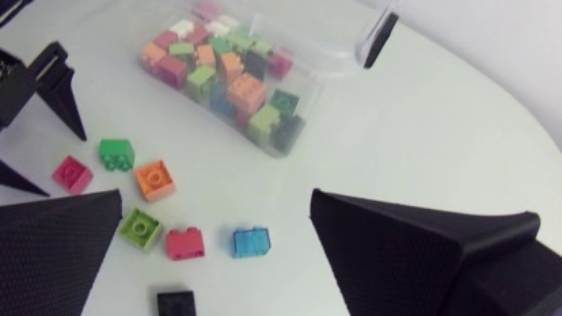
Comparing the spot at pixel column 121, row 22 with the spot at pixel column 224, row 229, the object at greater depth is the spot at pixel column 121, row 22.
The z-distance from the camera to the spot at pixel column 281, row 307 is 0.27 m.
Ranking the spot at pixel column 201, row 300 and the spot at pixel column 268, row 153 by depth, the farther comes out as the spot at pixel column 268, row 153.
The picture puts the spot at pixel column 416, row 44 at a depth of 0.52 m.
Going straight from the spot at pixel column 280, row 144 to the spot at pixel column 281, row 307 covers 0.16 m.
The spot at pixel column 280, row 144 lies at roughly 0.32 m from the camera.
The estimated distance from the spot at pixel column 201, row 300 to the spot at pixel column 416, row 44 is 0.54 m.
